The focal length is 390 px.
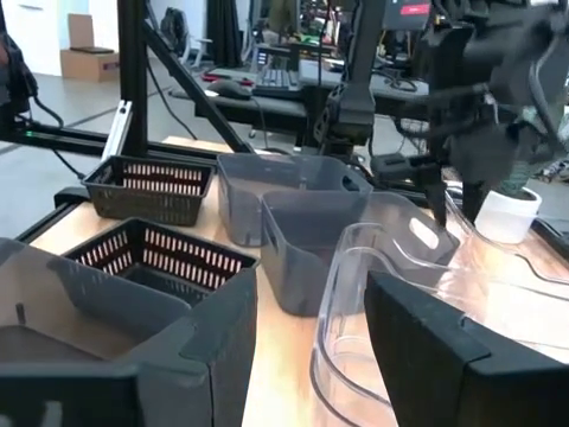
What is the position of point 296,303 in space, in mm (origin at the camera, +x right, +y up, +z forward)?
(12, -88, 380)

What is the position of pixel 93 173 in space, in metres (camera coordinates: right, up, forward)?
(-0.253, 0.052, 0.503)

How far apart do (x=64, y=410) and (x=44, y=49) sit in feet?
15.680

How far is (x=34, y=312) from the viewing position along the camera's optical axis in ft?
1.030

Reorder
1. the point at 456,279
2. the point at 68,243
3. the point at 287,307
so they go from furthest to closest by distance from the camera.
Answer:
the point at 456,279, the point at 68,243, the point at 287,307

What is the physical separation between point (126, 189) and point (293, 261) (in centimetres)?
25.3

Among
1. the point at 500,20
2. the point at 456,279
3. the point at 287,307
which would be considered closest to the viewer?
the point at 500,20

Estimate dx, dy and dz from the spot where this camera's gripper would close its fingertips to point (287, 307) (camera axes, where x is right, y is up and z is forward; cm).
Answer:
(-0.6, -7.6, 27.9)

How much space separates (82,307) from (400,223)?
372 millimetres

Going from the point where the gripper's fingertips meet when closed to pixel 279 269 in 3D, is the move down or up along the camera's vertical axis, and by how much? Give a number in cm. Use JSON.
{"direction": "down", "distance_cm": 3.7}

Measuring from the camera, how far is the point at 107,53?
3.910 meters

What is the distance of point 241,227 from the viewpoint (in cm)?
47.5

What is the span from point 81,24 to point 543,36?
4.626 meters

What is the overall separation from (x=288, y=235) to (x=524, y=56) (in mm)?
302

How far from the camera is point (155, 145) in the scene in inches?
28.40

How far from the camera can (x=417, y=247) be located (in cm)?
46.3

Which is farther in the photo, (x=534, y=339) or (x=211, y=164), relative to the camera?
(x=211, y=164)

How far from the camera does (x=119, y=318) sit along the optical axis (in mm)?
288

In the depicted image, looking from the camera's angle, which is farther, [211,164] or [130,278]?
[211,164]

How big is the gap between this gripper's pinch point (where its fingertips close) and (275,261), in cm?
28.7

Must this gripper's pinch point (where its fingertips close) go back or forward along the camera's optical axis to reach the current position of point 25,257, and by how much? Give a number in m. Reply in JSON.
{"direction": "forward", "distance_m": 0.186}

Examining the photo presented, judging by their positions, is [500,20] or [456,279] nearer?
[500,20]

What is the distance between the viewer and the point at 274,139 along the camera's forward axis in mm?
1009

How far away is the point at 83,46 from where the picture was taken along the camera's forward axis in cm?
398.0

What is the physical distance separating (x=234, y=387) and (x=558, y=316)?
51.6 centimetres

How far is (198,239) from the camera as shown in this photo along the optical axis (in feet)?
1.274

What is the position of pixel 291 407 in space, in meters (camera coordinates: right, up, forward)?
(0.005, -0.149, 0.294)
